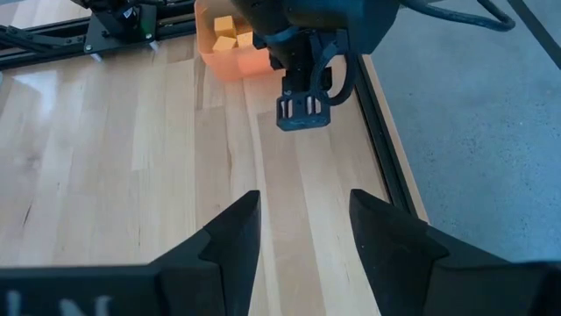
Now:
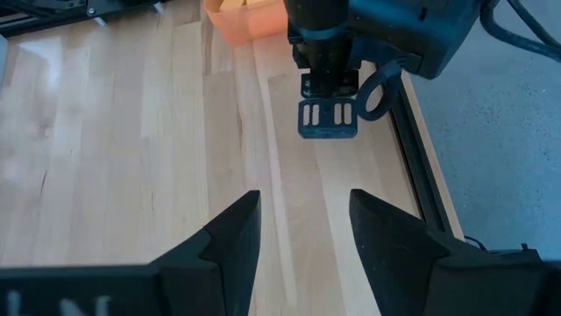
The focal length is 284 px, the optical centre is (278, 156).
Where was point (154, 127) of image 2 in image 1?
[144, 161]
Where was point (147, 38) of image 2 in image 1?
[141, 73]
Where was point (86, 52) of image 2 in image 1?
[80, 85]
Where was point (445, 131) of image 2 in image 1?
[431, 161]
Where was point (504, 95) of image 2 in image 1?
[485, 127]
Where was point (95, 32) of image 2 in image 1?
[91, 66]
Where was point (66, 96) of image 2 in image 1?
[57, 128]
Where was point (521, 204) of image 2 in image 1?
[507, 233]
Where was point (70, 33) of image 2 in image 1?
[66, 68]
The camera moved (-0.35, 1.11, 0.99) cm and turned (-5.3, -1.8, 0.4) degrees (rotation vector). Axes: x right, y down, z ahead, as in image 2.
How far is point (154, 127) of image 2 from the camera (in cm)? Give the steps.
In image 1: (144, 161)
Lens distortion: small
With the camera's turn undone = (144, 161) rotated by (5.3, 1.8, -0.4) degrees = (154, 136)
Shift in y = 136 − 127 = 9 px, too small to triangulate
Depth by eye ≈ 40.1 cm
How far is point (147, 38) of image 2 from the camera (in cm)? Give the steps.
In image 1: (141, 73)
Lens distortion: small
With the camera's turn undone = (141, 73) rotated by (5.3, 1.8, -0.4) degrees = (147, 46)
Shift in y = 46 − 38 = 8 px, too small to triangulate
Depth by eye ≈ 46.1 cm
